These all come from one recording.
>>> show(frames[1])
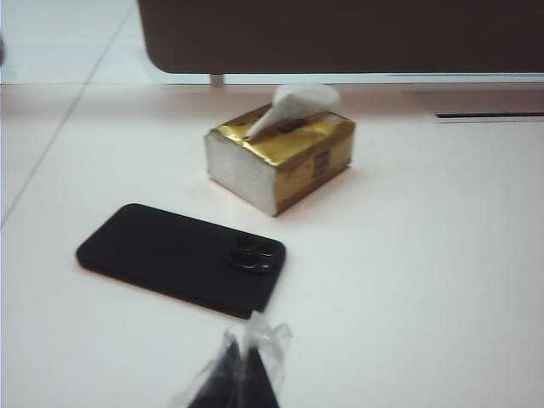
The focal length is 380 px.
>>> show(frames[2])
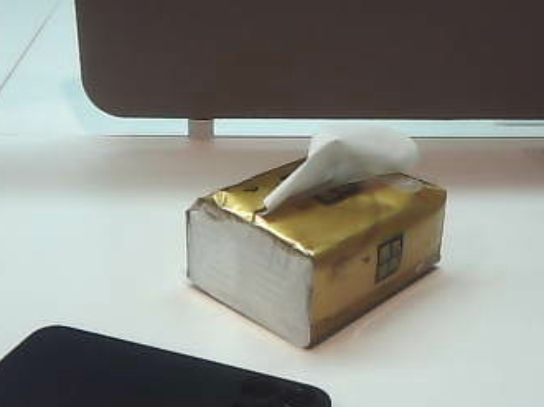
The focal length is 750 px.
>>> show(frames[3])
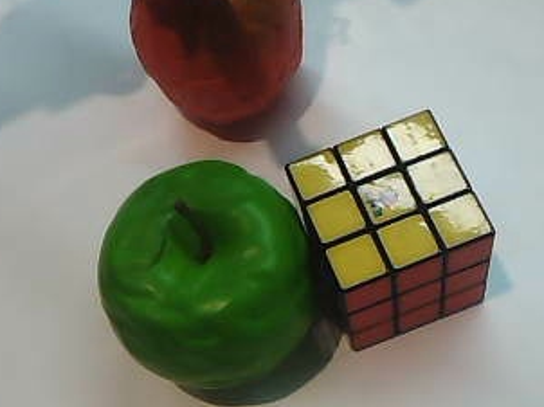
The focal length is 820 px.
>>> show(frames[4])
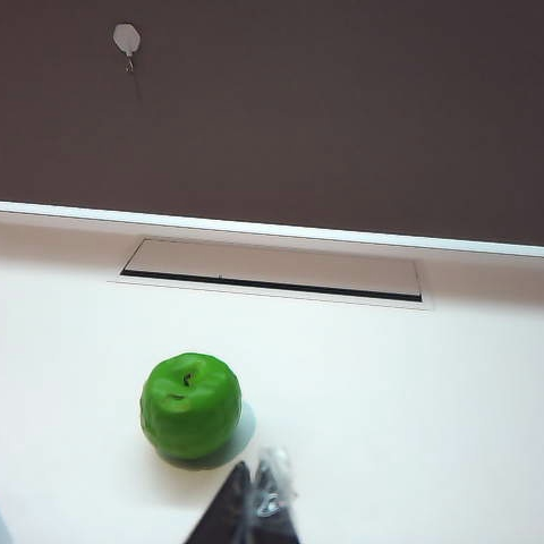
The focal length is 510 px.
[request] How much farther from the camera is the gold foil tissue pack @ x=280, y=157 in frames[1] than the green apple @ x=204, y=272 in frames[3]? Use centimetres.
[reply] 7.7
